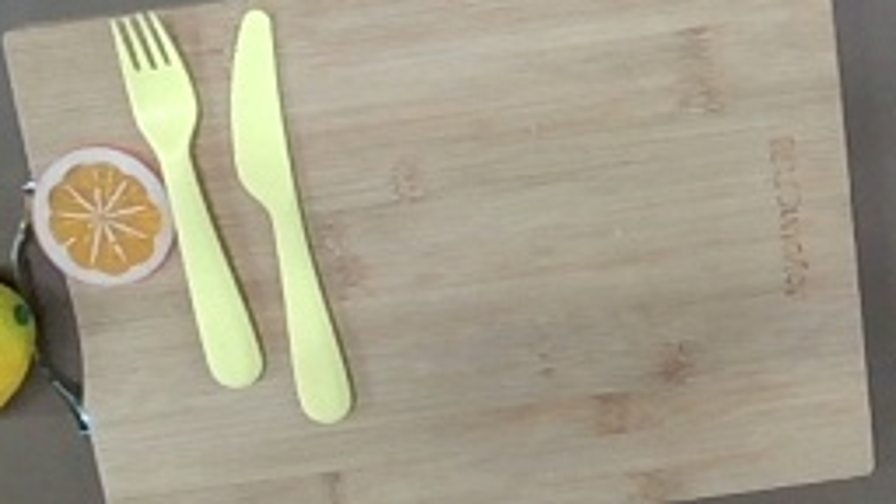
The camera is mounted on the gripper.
Smaller in real life: the orange at (103, 222) or the cutting board at (568, 166)?
Answer:
the orange
Right or left: which way would the orange at (103, 222) need to move to be horizontally centred in the frame?
Answer:
right
Taking the orange at (103, 222) as the fixed target, in which direction, right or left, must the cutting board at (568, 166) travel within the frame?
Answer:
left
